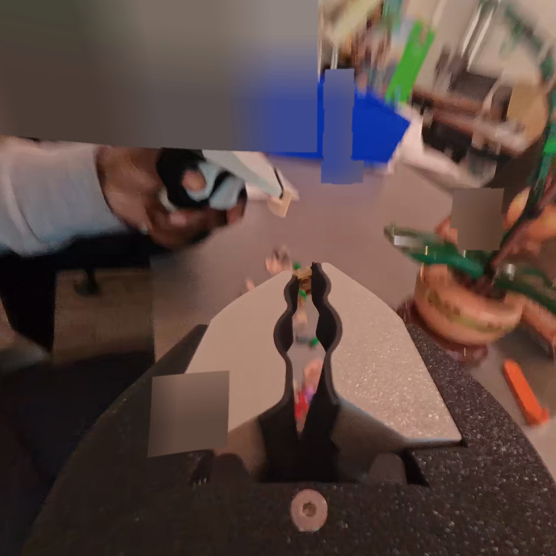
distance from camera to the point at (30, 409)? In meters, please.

0.296 meters

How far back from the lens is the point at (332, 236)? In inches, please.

15.3 inches

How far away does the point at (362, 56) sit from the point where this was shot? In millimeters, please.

1049 millimeters

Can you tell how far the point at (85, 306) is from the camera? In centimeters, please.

113.7 centimeters

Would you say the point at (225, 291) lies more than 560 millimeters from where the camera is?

Nope

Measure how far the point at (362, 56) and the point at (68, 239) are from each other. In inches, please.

44.6 inches

